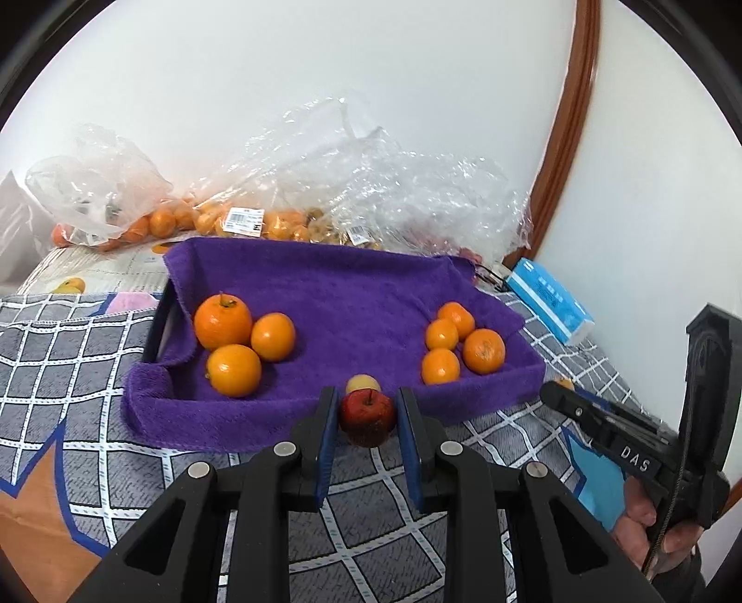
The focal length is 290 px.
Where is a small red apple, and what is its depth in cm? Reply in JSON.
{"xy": [367, 417], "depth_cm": 10.2}
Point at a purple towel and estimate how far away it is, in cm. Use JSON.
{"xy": [361, 308], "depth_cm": 28.9}
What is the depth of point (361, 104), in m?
0.371
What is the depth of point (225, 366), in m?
0.151
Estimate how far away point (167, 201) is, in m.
0.307
